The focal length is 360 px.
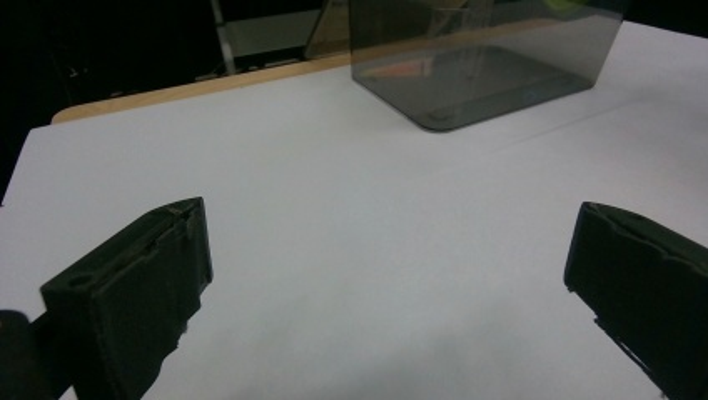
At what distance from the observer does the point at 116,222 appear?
0.24m

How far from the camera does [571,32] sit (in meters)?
0.32

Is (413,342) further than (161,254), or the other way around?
(413,342)

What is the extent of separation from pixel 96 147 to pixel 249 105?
13.9 centimetres

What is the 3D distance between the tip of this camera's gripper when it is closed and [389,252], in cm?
10.2

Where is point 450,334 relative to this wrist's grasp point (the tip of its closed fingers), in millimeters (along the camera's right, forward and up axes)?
(36, 58, -56)

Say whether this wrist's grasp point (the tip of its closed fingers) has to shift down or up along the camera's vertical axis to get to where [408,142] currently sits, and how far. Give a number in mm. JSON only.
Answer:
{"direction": "up", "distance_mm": 56}

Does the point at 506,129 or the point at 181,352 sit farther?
the point at 506,129

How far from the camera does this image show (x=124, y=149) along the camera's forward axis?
307 mm

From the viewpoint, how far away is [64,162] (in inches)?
11.58

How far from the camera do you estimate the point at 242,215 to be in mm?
239

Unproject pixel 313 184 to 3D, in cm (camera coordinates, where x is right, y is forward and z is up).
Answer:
(-3.0, 26.4, 1.2)

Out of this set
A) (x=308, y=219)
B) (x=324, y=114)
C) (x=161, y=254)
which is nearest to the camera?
(x=161, y=254)

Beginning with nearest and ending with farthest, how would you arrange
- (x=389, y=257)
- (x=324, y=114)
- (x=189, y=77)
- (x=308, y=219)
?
(x=389, y=257) < (x=308, y=219) < (x=324, y=114) < (x=189, y=77)

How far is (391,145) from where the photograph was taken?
0.993 feet

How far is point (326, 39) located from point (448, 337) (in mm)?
405

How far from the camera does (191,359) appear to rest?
0.17 metres

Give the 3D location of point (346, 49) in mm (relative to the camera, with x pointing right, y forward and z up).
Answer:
(-10, 470, 197)

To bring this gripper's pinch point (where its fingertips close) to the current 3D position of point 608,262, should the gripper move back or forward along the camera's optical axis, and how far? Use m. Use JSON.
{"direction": "back", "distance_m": 0.039}

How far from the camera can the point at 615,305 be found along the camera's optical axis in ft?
0.24

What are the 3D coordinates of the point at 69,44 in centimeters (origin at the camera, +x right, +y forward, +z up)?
(-102.4, 129.3, 56.4)

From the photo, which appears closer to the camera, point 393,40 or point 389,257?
point 389,257

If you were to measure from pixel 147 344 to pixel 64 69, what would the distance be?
150.9 cm

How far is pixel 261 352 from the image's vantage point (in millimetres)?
167

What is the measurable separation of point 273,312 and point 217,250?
0.06 m

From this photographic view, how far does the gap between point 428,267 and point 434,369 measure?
0.189 ft

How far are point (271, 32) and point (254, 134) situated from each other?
144.7 cm
